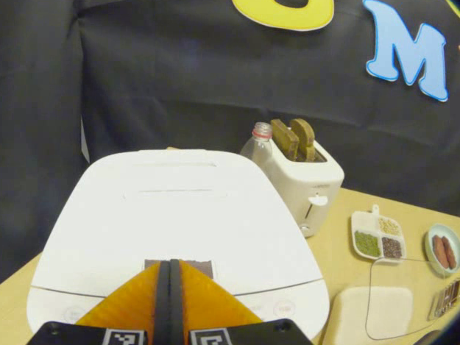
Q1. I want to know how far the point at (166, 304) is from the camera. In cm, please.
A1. 9.2

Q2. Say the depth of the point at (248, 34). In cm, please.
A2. 57.4

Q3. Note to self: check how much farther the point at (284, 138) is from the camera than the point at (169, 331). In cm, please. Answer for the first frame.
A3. 39.5

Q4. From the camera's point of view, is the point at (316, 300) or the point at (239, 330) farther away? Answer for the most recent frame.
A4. point at (316, 300)

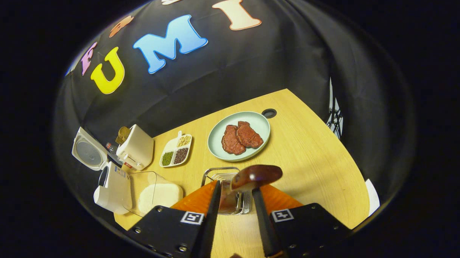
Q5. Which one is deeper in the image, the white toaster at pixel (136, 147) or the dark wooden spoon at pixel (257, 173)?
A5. white toaster

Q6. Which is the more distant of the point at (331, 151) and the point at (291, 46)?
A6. point at (291, 46)

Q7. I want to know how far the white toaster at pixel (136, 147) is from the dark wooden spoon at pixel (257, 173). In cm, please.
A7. 54.6

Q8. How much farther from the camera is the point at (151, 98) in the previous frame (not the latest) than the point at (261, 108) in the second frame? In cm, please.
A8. 27.0

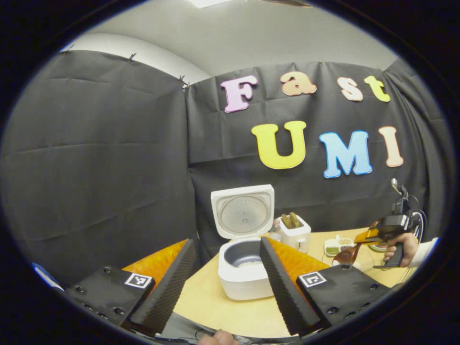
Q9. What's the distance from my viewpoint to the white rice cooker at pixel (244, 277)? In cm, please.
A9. 34.5

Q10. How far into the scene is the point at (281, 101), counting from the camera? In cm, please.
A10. 93.5

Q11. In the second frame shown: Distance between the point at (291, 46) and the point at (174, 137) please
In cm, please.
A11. 75.7

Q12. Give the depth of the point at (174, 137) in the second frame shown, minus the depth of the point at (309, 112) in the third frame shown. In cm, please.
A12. -31.8

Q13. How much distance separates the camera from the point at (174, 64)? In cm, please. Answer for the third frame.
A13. 185.7

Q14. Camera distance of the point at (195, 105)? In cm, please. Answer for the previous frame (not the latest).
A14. 62.8

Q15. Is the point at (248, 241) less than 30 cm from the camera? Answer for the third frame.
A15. nope

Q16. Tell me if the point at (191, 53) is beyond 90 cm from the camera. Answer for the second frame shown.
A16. nope

